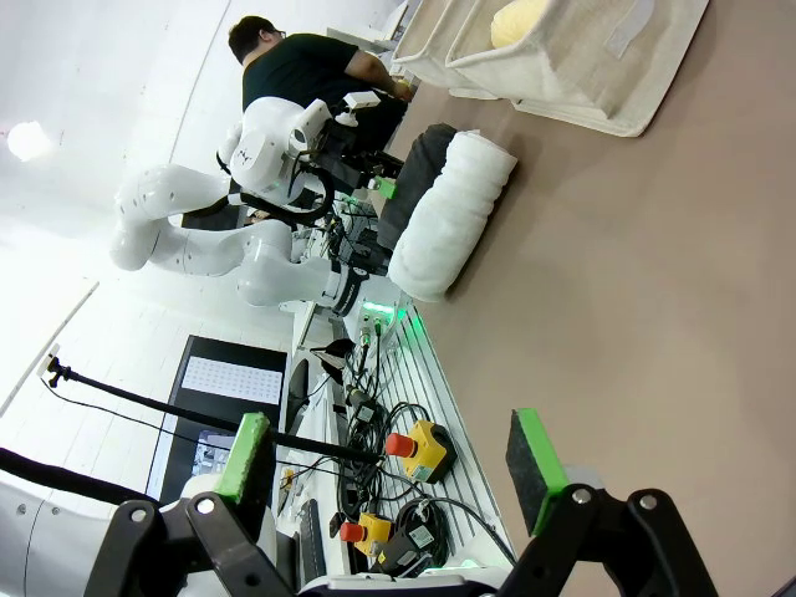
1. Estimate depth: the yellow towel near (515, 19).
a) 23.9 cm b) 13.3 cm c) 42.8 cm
c)
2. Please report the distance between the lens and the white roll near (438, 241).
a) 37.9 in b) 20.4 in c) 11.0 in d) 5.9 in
b)
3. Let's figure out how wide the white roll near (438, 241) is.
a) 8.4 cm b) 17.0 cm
a)
